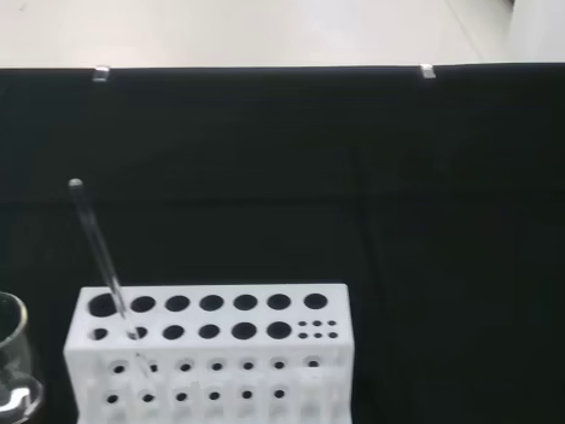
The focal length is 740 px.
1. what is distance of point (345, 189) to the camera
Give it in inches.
35.7 inches
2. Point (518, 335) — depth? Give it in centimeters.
71.9 centimeters
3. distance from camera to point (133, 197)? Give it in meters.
0.891 meters
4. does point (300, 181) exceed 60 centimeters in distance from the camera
yes
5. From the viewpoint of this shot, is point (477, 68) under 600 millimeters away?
no
